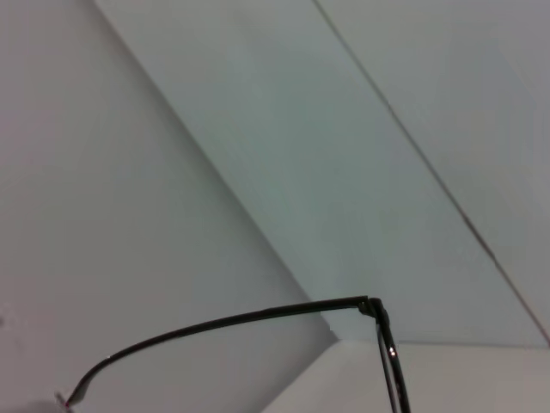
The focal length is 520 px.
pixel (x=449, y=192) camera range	18 in.
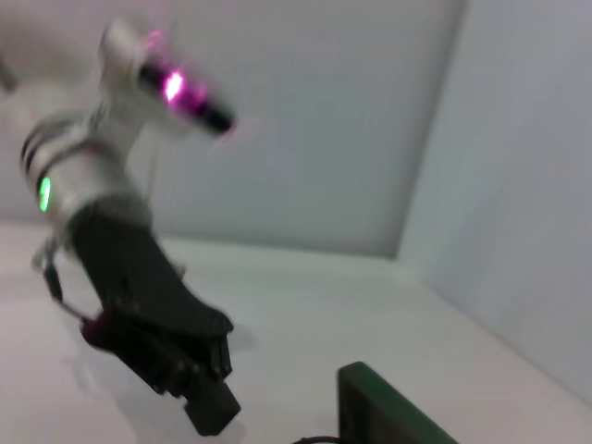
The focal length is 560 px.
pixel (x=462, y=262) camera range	30 in.
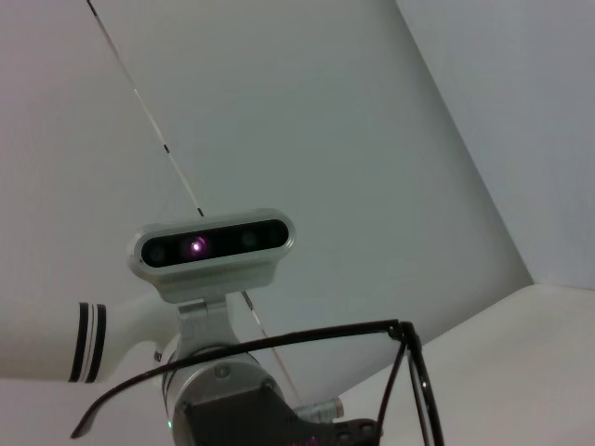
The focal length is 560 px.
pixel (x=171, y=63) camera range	28 in.
